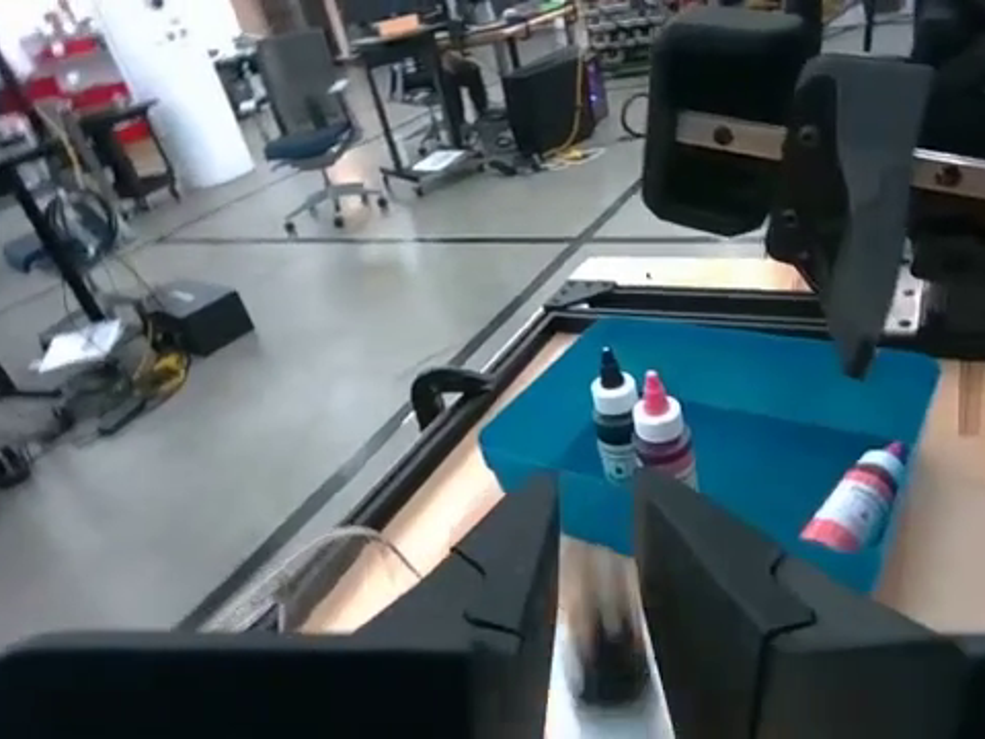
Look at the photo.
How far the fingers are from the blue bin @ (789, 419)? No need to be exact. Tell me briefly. Around 43 centimeters, I'd say.
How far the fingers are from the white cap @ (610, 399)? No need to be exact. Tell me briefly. Around 30 centimeters, I'd say.
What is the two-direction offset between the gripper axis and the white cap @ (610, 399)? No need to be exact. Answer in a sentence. Go 3 centimeters to the right and 10 centimeters down.
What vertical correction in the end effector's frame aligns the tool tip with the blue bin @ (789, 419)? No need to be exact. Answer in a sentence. In the gripper's frame, the vertical correction needed to align with the blue bin @ (789, 419) is 15 centimeters down.
